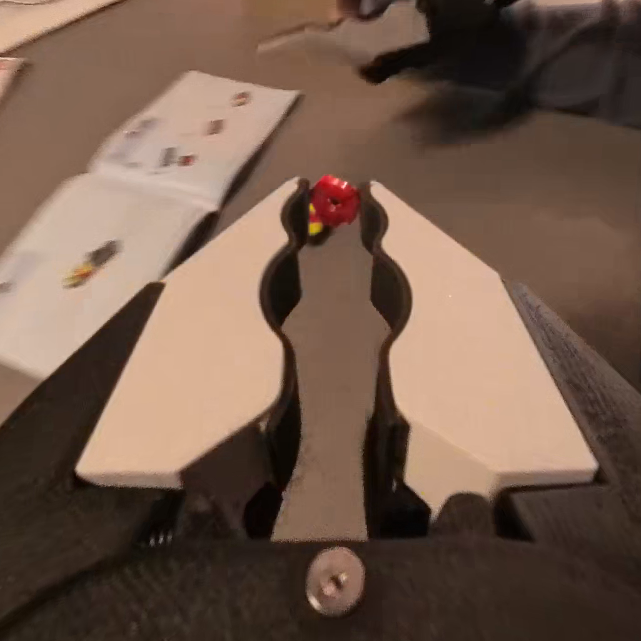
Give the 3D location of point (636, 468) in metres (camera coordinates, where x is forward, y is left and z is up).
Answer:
(0.067, -0.041, -0.018)

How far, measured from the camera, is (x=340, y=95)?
1.274ft

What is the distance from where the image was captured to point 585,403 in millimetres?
74

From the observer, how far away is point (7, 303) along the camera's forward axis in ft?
1.005

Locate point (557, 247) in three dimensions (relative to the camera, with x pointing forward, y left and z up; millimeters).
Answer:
(307, -151, 49)

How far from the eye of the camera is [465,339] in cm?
8.4

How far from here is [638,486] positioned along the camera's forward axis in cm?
6.5

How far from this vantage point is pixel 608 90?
0.341 meters

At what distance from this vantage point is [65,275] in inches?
12.20

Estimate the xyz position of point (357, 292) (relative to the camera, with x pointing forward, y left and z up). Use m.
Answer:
(0.301, -0.023, 0.020)

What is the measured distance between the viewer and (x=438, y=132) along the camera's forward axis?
14.25 inches

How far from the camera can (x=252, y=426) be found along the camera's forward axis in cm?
7.3
